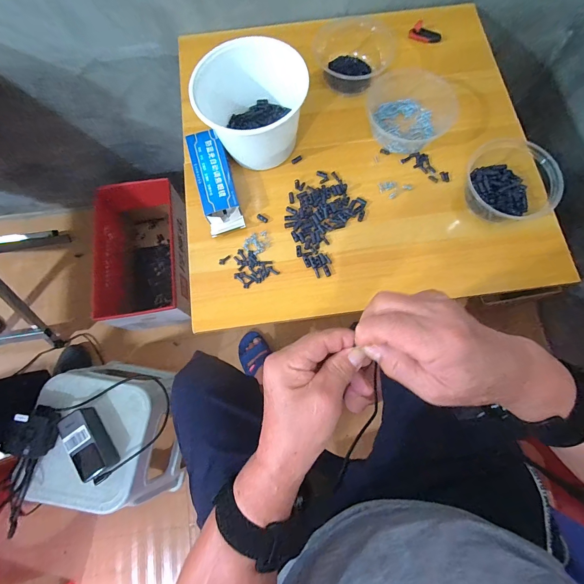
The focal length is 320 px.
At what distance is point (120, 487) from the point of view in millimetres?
647

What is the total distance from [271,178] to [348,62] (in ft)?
0.902

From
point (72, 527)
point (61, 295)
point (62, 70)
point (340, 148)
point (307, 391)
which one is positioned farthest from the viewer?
point (61, 295)

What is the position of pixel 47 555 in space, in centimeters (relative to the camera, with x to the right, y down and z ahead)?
(-66.7, 72.0, 86.3)

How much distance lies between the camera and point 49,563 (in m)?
0.852

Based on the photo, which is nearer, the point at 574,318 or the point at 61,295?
the point at 574,318

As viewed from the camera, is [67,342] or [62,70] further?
[67,342]

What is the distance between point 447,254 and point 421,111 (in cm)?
25.5

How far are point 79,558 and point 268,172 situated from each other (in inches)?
45.19

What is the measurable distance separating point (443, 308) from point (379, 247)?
0.948 feet

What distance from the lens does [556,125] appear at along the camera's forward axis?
785mm

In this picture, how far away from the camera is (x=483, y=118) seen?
559mm

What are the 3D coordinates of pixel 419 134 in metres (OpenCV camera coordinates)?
(0.219, -0.272, 0.545)

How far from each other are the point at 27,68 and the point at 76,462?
31.81 inches

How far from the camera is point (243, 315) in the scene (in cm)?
48.1

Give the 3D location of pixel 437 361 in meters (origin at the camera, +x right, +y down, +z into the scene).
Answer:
(0.100, 0.048, 0.217)

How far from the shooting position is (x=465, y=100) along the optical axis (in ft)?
1.872

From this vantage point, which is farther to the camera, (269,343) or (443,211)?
(269,343)

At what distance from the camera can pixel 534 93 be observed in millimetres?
802

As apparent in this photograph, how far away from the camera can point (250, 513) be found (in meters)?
0.235

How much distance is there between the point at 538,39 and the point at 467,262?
0.628 m

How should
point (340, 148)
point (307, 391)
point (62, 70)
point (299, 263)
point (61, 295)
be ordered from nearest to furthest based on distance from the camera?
point (307, 391)
point (299, 263)
point (340, 148)
point (62, 70)
point (61, 295)

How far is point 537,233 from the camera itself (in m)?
0.509
